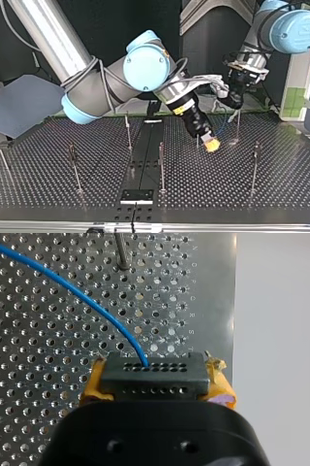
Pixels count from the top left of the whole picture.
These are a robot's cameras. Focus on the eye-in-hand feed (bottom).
**Question:** Estimate the distance from the camera to the connector @ (150, 374). Use cm. Roughly is fine. Number only.
**Answer:** 11

**Question:** Give an estimate of the distance between the spot at (183, 394) and the spot at (154, 263). Use cm. Roughly is fine. Number only.
**Answer:** 26

**Question:** Depth to the table @ (8, 379), please. Use cm. Roughly is fine. Number only.
**Answer:** 33

**Question:** Estimate the true distance between the table @ (8, 379) and the connector @ (150, 374). Use cm. Roughly is fine. Number only.
**Answer:** 28

**Question:** Give the depth of the spot at (78, 375) relative to the camera. Use cm. Roughly is fine. Number only.
**Answer:** 33

**Question:** Tell me the distance from the viewpoint to the spot at (141, 287). Use cm. Roughly is fine. Number only.
**Answer:** 35

**Question:** How far off is the spot at (257, 363) from whoever took this picture? Use cm. Roughly is fine. Number only.
**Answer:** 34

**Question:** Find the depth of the spot at (154, 263). Use cm. Roughly is fine. Number only.
**Answer:** 35

